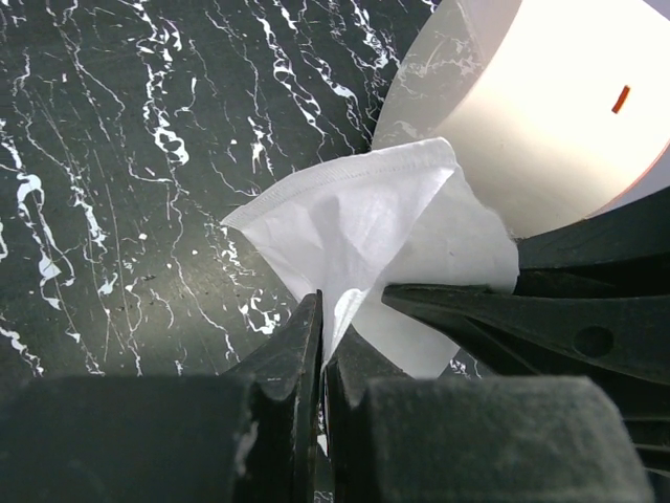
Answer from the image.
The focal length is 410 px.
Let me know the depth of the point at (x=64, y=369). The point at (x=64, y=369) lies at roughly 13.4 in from the camera.
Next: the point at (x=353, y=67) or the point at (x=153, y=217), which is closer to the camera? Between the point at (x=353, y=67) and the point at (x=153, y=217), the lens is nearest to the point at (x=153, y=217).
Depth reading at the point at (x=75, y=200)? The point at (x=75, y=200) appears at a camera distance of 14.4 in.
